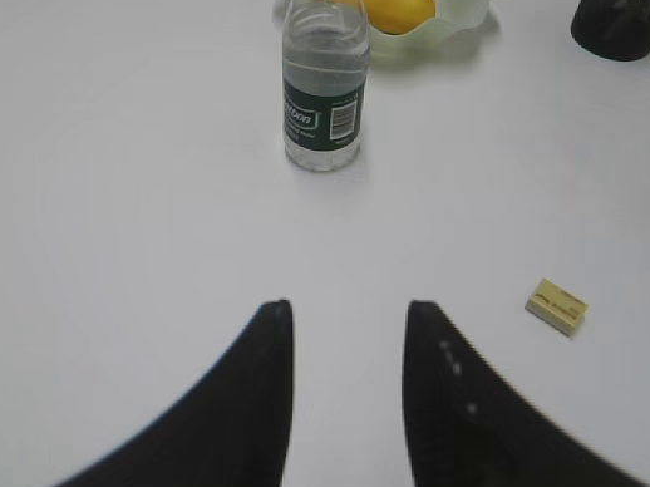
Turn this picture upside down. Is the eraser then on the left or right of the bottle at (325, 78)?

left

If the eraser were exchanged with the bottle at (325, 78), would the eraser have to travel rightward in the camera's view?

no

Sorting by position in the frame with the lowest in the image listed first, which of the bottle at (325, 78) or the eraser comes first?

the eraser

